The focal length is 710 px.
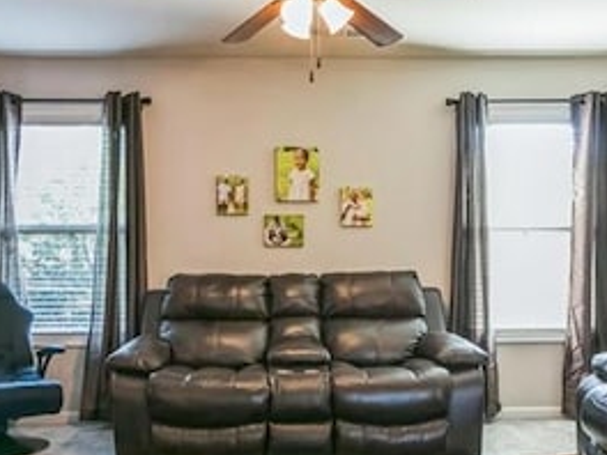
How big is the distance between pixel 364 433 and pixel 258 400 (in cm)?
62

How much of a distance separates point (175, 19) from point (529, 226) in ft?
9.57

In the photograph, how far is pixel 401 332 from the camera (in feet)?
15.2

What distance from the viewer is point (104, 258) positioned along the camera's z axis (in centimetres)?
507

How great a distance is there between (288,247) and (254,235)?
267 mm

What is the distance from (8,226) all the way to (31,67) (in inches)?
46.2

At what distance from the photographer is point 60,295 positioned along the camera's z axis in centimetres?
519

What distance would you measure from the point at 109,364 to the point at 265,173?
6.11 feet

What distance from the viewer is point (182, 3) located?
4091mm

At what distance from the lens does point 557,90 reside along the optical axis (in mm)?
5293

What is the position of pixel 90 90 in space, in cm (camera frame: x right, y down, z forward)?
(-154, -99, 525)

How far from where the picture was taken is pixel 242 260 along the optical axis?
525cm

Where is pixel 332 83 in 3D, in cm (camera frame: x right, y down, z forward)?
(22, -105, 528)

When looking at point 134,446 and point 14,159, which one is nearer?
point 134,446

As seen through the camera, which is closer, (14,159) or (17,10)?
(17,10)

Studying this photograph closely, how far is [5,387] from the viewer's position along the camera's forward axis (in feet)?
13.5

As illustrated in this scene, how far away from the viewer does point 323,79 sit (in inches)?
208

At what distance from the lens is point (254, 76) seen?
5.27m

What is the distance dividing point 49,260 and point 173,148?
3.99 ft

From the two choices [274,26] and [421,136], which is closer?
[274,26]

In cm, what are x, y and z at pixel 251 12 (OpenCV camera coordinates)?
(-30, -126, 426)
